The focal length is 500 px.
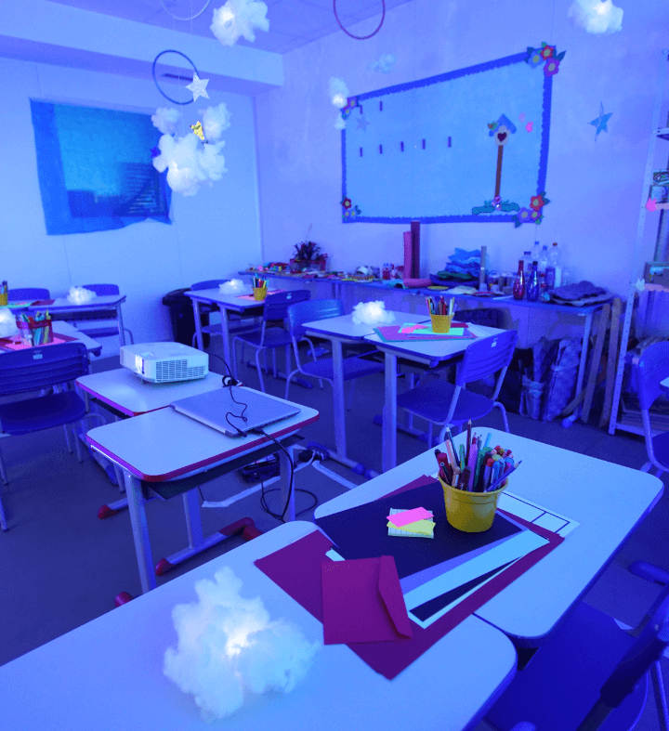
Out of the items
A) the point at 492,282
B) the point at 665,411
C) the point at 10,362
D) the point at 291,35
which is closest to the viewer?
the point at 10,362

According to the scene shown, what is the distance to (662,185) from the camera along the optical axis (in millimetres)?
2668

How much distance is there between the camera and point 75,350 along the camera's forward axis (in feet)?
7.73

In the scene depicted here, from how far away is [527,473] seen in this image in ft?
3.86

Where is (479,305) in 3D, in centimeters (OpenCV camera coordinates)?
(118, -49, 406)

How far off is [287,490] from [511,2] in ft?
12.3

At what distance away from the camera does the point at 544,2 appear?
11.0ft

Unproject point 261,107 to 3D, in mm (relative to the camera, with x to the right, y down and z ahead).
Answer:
(-849, -3006, 5816)

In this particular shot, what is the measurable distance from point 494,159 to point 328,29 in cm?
221

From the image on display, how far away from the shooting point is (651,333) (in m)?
3.28

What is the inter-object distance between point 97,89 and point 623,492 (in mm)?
5562

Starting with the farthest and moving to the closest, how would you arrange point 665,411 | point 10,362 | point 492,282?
1. point 492,282
2. point 665,411
3. point 10,362

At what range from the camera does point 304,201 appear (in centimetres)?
555

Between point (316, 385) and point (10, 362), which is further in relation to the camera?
point (316, 385)

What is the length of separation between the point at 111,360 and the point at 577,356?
4.17 meters

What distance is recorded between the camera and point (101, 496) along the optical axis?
2.52 meters

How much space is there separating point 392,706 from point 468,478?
41 cm

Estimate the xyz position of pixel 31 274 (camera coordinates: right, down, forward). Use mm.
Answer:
(-2878, -864, 4742)

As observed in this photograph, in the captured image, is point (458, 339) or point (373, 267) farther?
point (373, 267)

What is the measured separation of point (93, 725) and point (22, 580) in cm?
167

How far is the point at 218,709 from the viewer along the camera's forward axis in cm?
61

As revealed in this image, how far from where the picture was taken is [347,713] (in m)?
0.62

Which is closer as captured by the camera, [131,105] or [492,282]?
[492,282]
